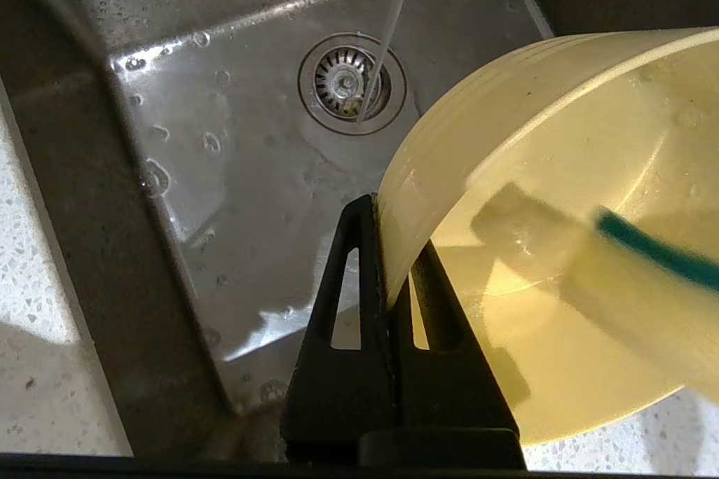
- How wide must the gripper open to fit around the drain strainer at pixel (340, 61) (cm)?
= 12.0
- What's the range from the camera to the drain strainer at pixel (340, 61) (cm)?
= 50.9
